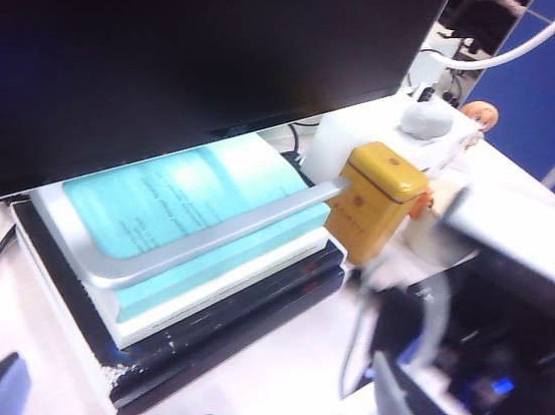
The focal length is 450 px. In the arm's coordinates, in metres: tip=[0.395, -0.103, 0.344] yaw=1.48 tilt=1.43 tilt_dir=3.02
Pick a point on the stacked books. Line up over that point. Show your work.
Stacked books: pixel (185, 231)
Going straight down, the gripper lands: below the image
Offset right in the image ≈ -0.003 m
Offset up in the image ≈ 0.245 m
Image right, in the arm's axes = (cos(yaw), sin(yaw)) = (cos(1.48), sin(1.48)) = (0.091, 0.996)
Image up, in the arm's axes = (-sin(yaw), cos(yaw)) = (-0.996, 0.091)
Move = offset right × image right + offset up × image up = -0.003 × (0.091, 0.996) + 0.245 × (-0.996, 0.091) = (-0.244, 0.019) m
Goal = tip + move = (0.395, -0.103) + (-0.244, 0.019) = (0.151, -0.084) m
Distance to move = √((-0.244)² + 0.019²) = 0.245 m
Lined up already (within 0.02 m)? 0.245 ≥ 0.02, so no
